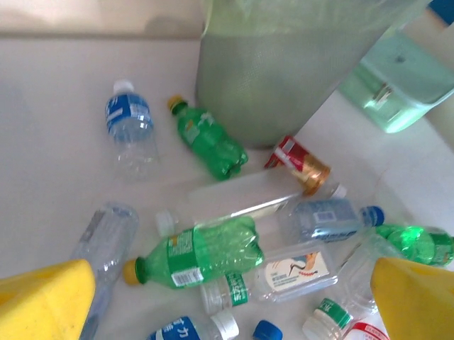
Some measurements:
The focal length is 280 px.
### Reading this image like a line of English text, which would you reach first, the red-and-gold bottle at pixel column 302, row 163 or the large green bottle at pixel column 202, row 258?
The large green bottle.

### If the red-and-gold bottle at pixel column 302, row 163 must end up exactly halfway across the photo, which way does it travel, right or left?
Left.

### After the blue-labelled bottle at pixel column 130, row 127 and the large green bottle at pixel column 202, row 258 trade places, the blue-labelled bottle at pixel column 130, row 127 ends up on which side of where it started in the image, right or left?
Right.

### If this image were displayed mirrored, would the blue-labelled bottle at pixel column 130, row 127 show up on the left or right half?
Right.

